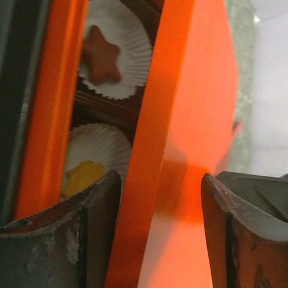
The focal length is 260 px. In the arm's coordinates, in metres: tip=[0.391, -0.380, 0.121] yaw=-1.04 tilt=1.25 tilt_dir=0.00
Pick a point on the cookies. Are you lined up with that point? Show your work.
Cookies: pixel (81, 176)
Where the gripper would land if lowered vertically: (160, 175)
Error right in the picture ≈ 0.012 m, ignoring height (the point only appears left of the landing spot because of the viewpoint)
Error up in the picture ≈ -0.003 m
Picture right, in the arm's axes = (cos(yaw), sin(yaw)) = (cos(-1.04), sin(-1.04)) = (0.506, -0.862)
Picture up, in the arm's axes = (-sin(yaw), cos(yaw)) = (0.862, 0.506)
Move = error right × picture right + error up × picture up = 0.012 × (0.506, -0.862) + (-0.003) × (0.862, 0.506) = (0.003, -0.012) m
New position = tip + move = (0.391, -0.380) + (0.003, -0.012) = (0.394, -0.392) m
Distance to move = √(0.003² + (-0.012)²) = 0.012 m
Lined up (within 0.02 m)? 0.012 < 0.02, so yes
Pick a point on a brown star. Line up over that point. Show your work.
Brown star: pixel (100, 59)
Where the gripper would land if lowered vertically: (160, 175)
Error right in the picture ≈ 0.021 m, ignoring height (the point only appears left of the landing spot because of the viewpoint)
Error up in the picture ≈ 0.095 m
Picture right, in the arm's axes = (cos(yaw), sin(yaw)) = (cos(-1.04), sin(-1.04)) = (0.506, -0.862)
Picture up, in the arm's axes = (-sin(yaw), cos(yaw)) = (0.862, 0.506)
Move = error right × picture right + error up × picture up = 0.021 × (0.506, -0.862) + 0.095 × (0.862, 0.506) = (0.093, 0.030) m
New position = tip + move = (0.391, -0.380) + (0.093, 0.030) = (0.484, -0.350) m
Distance to move = √(0.093² + 0.030²) = 0.098 m
Lined up to begin with (within 0.02 m)? 0.098 ≥ 0.02, so no
